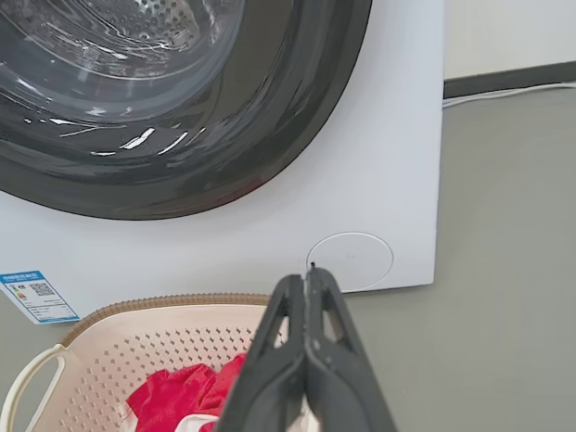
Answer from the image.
What's the camera depth reading for pixel (169, 225)?
Options: 132.0 cm | 63.7 cm
Answer: 63.7 cm
distance camera pixel (50, 215)
Options: 22.8 cm | 63.4 cm | 38.0 cm
Answer: 63.4 cm
Please report the distance between the lens and pixel (543, 72).
Options: 1069.5 cm | 230.6 cm | 496.6 cm | 107.1 cm
Answer: 107.1 cm
What's nearer the camera in this picture, pixel (132, 257) or pixel (205, 210)?
Options: pixel (132, 257) | pixel (205, 210)
Answer: pixel (205, 210)
What is the depth value of pixel (526, 334)?
Options: 35.6 cm | 61.9 cm
Answer: 61.9 cm
I want to know how far pixel (169, 225) is from pixel (132, 257).
Options: 4.3 cm | 9.5 cm | 2.0 cm
Answer: 9.5 cm
From this vantage point, how far off is pixel (387, 333)?
Options: 36.9 cm | 66.4 cm
Answer: 66.4 cm
